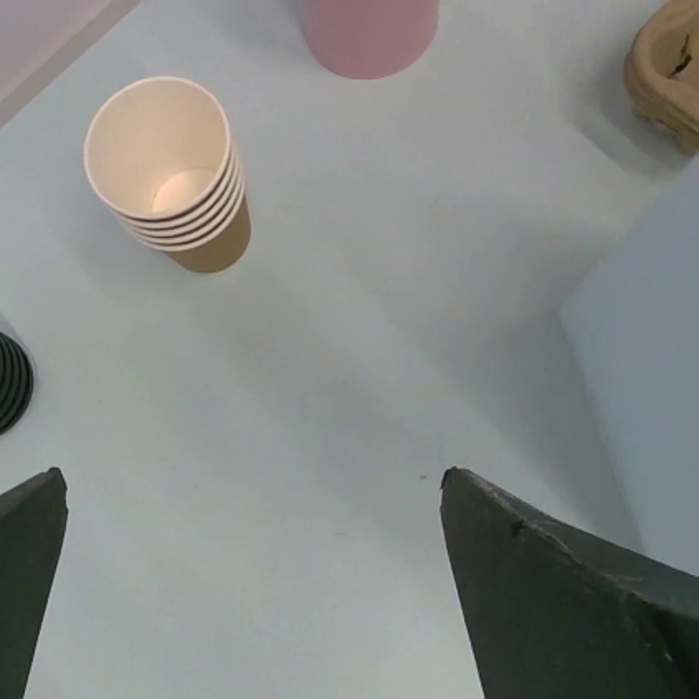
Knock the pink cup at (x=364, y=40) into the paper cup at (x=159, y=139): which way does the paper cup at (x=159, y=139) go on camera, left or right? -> left
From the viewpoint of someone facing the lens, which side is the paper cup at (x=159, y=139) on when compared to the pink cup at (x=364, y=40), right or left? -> right
